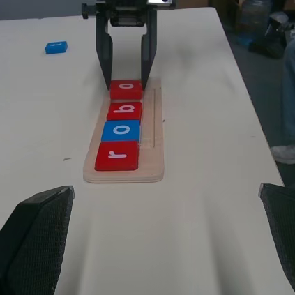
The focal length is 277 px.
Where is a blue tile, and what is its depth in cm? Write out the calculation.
Position in the image: (56, 46)
Edges: (44, 49), (67, 46)
Size in the image = √((67 − 44)² + (49 − 46)²) = 23 px
Real size ≈ 3.6 cm
Depth = focal length × real size / size in the image = 277 × 3.6 / 23 = 43.4 cm
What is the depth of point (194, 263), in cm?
15.6
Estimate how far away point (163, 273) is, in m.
0.153
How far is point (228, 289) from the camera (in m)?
0.144
